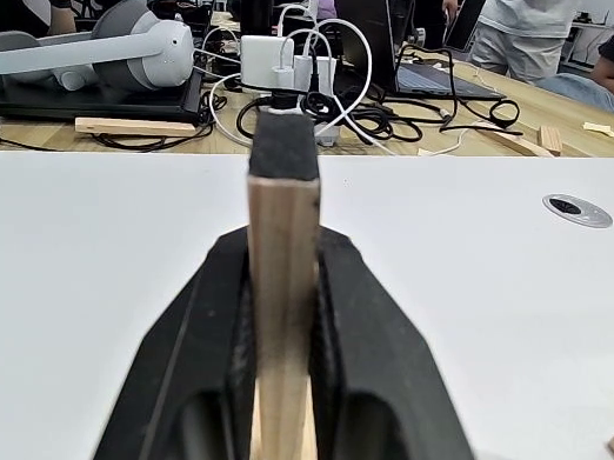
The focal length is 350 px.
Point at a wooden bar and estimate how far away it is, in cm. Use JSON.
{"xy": [284, 198], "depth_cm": 6.0}
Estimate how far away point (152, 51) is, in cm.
45.2
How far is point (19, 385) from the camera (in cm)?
15.8
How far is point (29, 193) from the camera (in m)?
0.275
